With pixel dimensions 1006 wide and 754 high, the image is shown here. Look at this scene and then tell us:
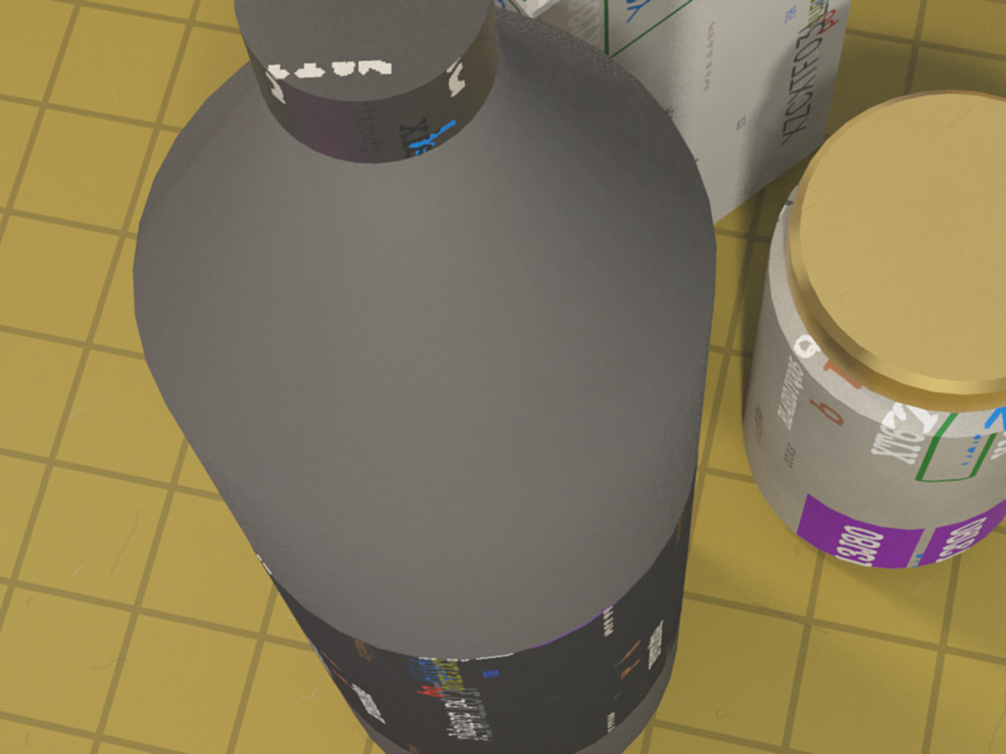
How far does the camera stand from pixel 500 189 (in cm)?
26.6

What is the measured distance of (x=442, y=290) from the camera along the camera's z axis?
0.889ft

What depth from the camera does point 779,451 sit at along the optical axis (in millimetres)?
496

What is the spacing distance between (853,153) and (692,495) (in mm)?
84

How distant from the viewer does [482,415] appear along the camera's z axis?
286 mm

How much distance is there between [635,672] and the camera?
0.45 metres

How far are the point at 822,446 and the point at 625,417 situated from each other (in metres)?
0.17

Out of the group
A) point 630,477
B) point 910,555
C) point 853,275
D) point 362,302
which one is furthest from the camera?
point 910,555

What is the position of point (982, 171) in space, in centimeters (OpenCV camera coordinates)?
(9.8, -4.2, 43.0)

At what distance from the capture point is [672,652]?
1.634 feet

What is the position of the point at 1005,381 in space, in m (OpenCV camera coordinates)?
(0.099, 0.001, 0.415)

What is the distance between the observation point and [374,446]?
0.29 meters

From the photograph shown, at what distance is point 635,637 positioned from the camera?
0.42 meters

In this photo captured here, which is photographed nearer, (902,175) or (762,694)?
(902,175)

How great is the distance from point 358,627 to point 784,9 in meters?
0.19

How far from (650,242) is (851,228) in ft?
0.46

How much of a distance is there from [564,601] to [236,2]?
0.14 m

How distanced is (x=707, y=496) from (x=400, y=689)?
0.16m

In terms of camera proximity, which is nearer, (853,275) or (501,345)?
(501,345)

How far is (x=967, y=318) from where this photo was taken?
0.42 meters

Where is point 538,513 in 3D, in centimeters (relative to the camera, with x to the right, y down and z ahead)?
(0.5, 2.0, 30.1)

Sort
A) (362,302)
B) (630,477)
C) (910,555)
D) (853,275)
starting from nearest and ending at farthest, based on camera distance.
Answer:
1. (362,302)
2. (630,477)
3. (853,275)
4. (910,555)

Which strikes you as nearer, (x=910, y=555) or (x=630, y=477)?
(x=630, y=477)
